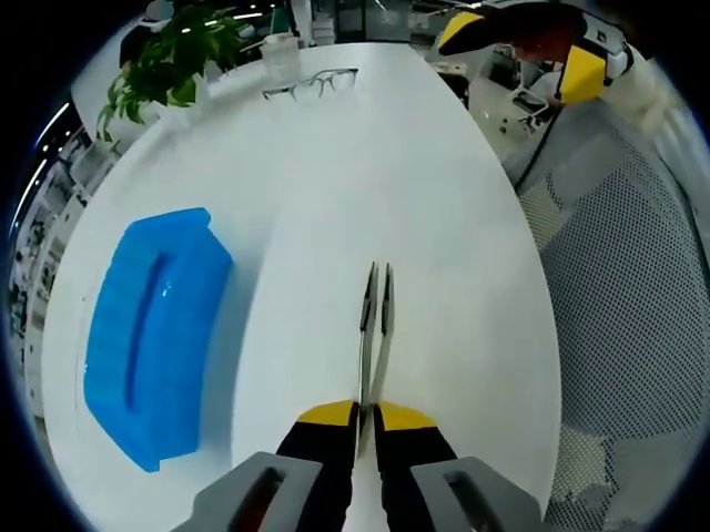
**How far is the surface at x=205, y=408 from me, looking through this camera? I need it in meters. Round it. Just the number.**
0.12

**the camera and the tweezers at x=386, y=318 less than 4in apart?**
No.

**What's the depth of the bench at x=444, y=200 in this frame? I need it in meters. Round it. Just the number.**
0.19

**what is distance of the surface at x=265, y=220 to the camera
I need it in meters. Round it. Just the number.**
0.18

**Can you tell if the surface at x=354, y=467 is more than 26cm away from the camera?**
No.

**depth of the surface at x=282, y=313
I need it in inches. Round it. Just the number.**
6

